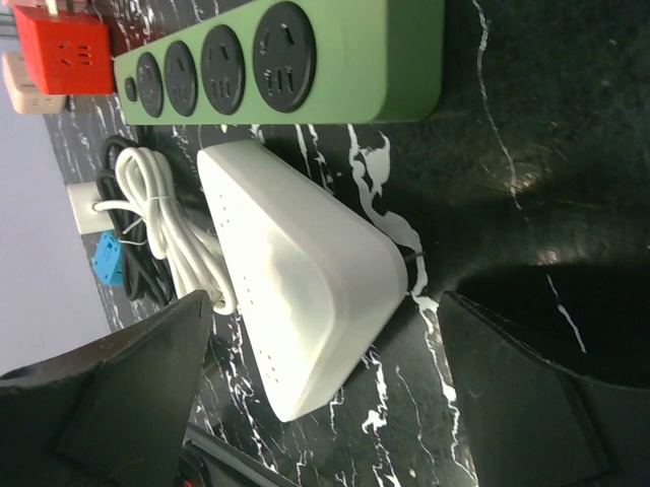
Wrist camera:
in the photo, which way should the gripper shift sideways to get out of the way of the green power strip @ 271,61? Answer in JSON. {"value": "right"}
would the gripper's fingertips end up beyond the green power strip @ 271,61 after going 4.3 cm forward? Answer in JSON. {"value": false}
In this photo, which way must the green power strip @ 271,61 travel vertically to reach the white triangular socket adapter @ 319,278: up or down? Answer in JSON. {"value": "down"}
